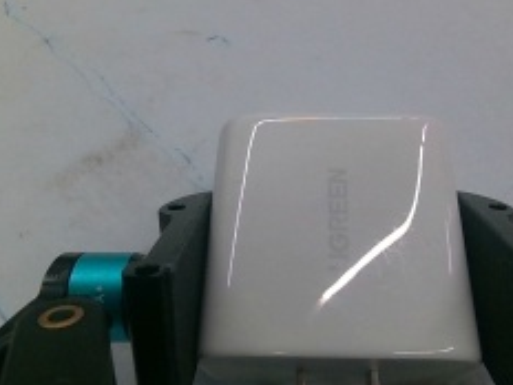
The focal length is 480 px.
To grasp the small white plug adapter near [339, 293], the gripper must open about 44 millimetres.
